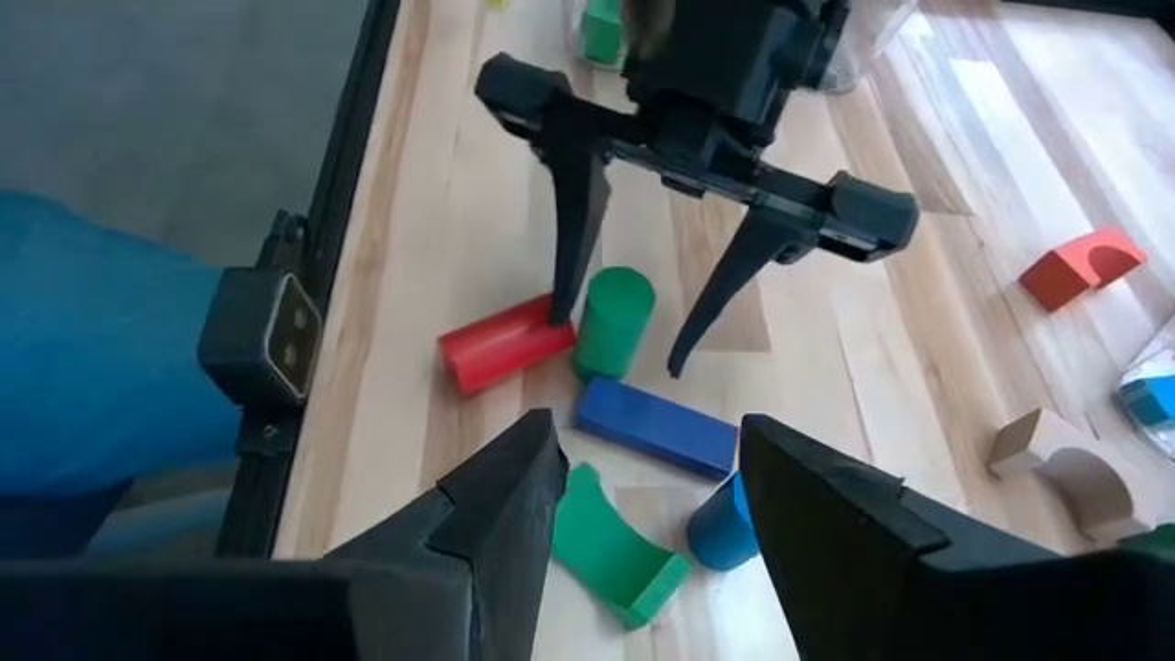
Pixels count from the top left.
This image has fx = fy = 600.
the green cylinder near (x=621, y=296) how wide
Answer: 2.7 cm
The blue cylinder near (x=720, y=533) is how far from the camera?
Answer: 23.3 cm
